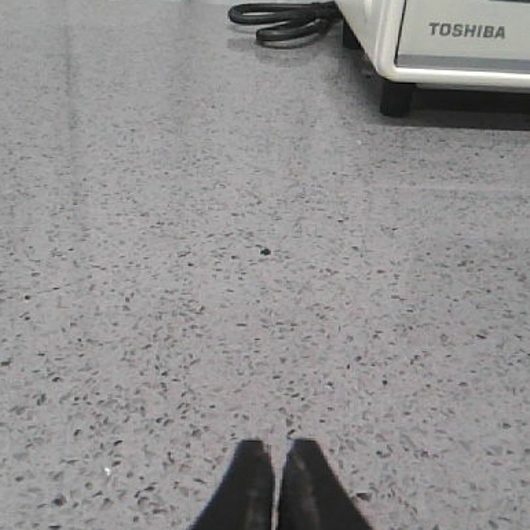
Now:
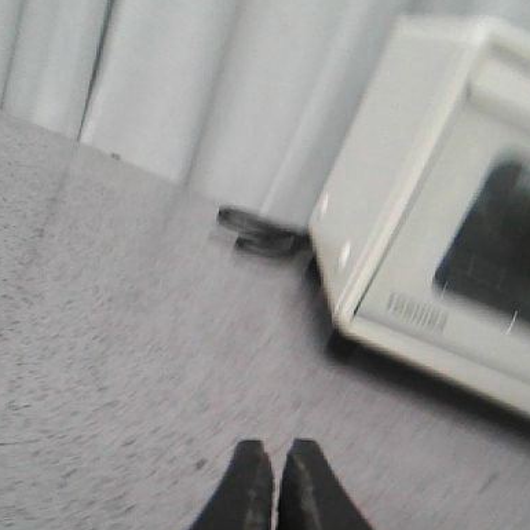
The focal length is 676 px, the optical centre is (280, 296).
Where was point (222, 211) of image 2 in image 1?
[234, 7]
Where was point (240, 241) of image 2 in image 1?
[261, 35]
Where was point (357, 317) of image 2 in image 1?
[400, 59]
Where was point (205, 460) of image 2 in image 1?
[272, 247]
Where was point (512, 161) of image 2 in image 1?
out of view
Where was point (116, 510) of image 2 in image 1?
[188, 312]
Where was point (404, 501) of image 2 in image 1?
[501, 230]
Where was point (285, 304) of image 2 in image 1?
[326, 83]
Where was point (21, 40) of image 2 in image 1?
out of view
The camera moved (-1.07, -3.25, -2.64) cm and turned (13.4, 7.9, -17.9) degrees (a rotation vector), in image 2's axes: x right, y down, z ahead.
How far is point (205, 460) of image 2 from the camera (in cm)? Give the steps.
In image 1: (272, 247)
Lens distortion: small
With the camera's turn undone = (272, 247) rotated by (-13.4, -7.9, 17.9) degrees = (169, 389)
Shift in y = 389 − 460 = -71 px
Pixels from centre = 389 − 296 = 93 px
Depth = (focal length × move down − pixels from centre × move ahead) ÷ shift = (676 × (-3.25) − 93 × (-2.64)) ÷ (-71) = (-2197 − (-245.52)) ÷ (-71) = -1951.48 ÷ (-71) = 27.5 cm
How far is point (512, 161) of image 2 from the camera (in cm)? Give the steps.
In image 1: out of view, so can't triangulate
Depth by eye ≈ 37.4 cm
